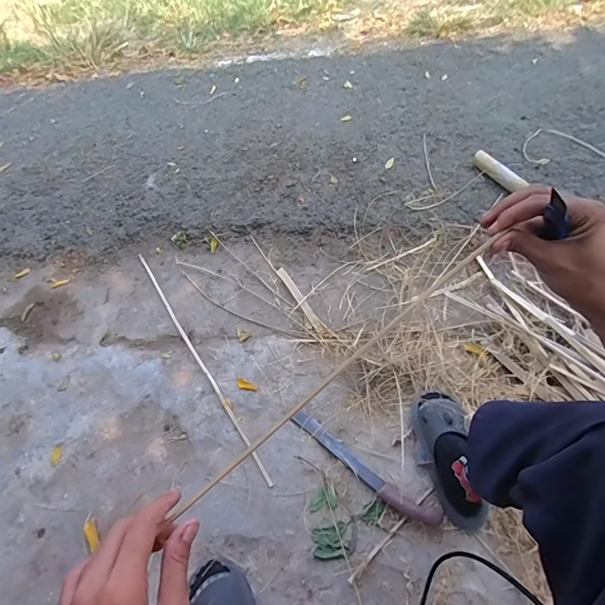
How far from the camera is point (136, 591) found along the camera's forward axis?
10.29 inches

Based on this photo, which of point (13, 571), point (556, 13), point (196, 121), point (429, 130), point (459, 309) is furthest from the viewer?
point (556, 13)

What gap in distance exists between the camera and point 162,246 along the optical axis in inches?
54.45

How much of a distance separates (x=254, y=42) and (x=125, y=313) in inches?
76.96

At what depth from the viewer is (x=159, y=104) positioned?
1.812 m

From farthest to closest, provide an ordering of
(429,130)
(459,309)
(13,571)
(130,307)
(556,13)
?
(556,13)
(429,130)
(130,307)
(459,309)
(13,571)

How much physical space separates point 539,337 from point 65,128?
2007 mm

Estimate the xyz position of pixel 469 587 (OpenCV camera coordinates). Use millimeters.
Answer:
(327, 559, 793)

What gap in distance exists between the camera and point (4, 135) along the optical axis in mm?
1801

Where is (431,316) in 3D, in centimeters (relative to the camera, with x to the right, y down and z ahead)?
(35.8, 3.9, 111.6)

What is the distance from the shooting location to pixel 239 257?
4.382 ft

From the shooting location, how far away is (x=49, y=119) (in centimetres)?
186.0

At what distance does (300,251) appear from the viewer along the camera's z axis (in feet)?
4.353

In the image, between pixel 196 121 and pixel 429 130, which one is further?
pixel 196 121

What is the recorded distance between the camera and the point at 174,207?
4.672 feet

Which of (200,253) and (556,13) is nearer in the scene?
(200,253)

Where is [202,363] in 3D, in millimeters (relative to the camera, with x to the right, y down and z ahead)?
(-282, 171, 1139)

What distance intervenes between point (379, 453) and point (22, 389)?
1.005 meters

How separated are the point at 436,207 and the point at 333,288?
44.0cm

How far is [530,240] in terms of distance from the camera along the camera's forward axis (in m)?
0.382

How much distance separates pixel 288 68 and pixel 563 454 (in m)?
2.033

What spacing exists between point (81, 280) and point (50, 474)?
0.628 m

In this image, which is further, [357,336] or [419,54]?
[419,54]
